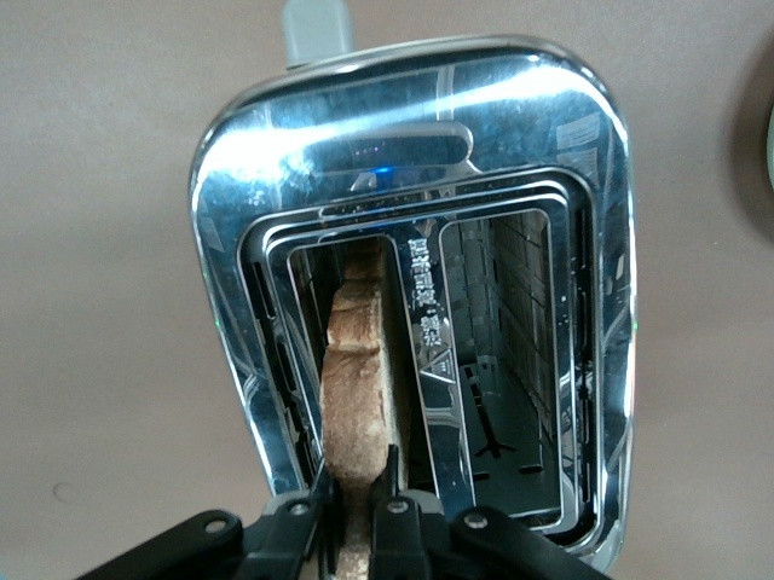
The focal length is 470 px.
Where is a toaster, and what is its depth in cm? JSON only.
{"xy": [474, 154], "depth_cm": 14.5}
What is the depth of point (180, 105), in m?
0.306
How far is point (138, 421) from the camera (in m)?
0.386
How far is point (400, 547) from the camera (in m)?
0.095
